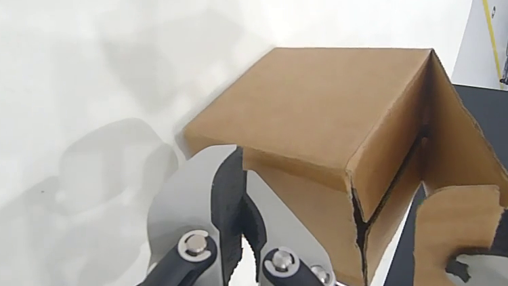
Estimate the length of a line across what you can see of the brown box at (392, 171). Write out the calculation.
Real size ≈ 12.4 cm
Edge pixels: (262, 58), (480, 247)
Size in pixels = √((480 - 262)² + (247 - 58)²) = 289 px
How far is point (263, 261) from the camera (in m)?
0.082
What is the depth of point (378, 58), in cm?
13.9
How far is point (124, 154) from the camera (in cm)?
13.2
